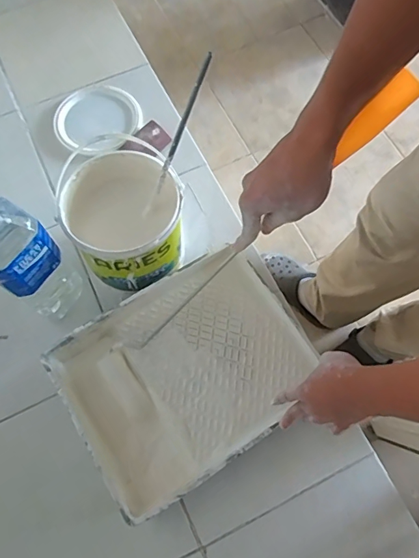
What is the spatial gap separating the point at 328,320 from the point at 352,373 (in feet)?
1.95

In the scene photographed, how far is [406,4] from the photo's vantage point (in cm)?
33.8

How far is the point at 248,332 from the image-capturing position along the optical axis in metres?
0.71

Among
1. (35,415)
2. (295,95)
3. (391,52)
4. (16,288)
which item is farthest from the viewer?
(295,95)

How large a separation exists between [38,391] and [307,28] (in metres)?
1.43

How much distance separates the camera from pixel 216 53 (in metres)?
1.50

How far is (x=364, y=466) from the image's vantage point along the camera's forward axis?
68.3 cm

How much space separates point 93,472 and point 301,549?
1.079 feet

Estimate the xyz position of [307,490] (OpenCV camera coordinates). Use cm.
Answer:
(14.7, 31.9, 67.1)

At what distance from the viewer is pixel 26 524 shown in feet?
2.17

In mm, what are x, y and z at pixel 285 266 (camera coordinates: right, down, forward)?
(196, -33, 1150)

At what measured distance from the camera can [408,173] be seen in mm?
662

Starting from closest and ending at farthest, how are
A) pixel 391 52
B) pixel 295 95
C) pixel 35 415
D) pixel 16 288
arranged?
pixel 391 52
pixel 16 288
pixel 35 415
pixel 295 95

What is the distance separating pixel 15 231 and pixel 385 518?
2.182 feet

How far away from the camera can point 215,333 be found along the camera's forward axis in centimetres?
71.4

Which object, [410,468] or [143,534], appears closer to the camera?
[143,534]

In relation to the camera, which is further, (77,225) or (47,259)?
(77,225)

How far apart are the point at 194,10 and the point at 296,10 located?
35.0 cm

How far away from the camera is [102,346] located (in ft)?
2.40

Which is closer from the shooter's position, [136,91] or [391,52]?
[391,52]

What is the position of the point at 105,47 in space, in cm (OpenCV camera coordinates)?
(-23.5, -52.4, 100.7)

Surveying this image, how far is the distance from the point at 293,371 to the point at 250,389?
2.80 inches

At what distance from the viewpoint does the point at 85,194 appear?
2.395ft
